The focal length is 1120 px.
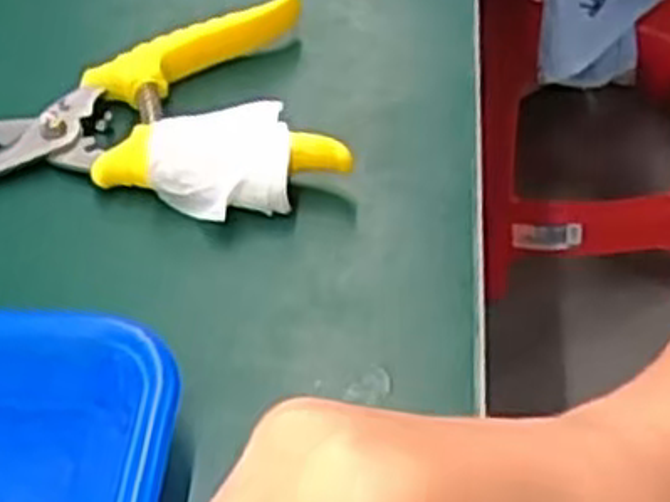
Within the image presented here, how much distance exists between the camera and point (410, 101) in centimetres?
46.7

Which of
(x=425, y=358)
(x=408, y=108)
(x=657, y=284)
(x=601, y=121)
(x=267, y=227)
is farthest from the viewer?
(x=601, y=121)

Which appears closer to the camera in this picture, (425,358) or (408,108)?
(425,358)

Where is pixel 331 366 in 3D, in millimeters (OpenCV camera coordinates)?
(-1, 39, 375)

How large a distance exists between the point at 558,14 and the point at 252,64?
0.56m

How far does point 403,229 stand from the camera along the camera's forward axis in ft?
1.36

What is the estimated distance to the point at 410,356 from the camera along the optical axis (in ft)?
1.24

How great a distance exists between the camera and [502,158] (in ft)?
3.95

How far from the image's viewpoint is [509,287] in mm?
1205

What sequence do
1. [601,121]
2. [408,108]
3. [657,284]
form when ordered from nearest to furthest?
1. [408,108]
2. [657,284]
3. [601,121]

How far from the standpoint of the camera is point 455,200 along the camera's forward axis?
425 mm

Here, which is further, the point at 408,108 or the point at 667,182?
the point at 667,182

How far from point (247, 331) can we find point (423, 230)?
78 millimetres

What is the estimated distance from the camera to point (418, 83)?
1.545 feet

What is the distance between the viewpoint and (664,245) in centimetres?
122.9

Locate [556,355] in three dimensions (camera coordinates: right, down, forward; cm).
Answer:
(24.0, 11.3, 120.7)

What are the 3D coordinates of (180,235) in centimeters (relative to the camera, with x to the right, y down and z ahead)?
(-5.7, -0.6, 41.9)

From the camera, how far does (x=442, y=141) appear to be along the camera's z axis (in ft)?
1.46

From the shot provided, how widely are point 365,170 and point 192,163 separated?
0.217ft

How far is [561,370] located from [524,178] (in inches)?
14.48

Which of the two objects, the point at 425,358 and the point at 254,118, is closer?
the point at 425,358

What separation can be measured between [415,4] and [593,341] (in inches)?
30.60

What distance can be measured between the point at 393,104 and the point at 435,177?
4.7 cm
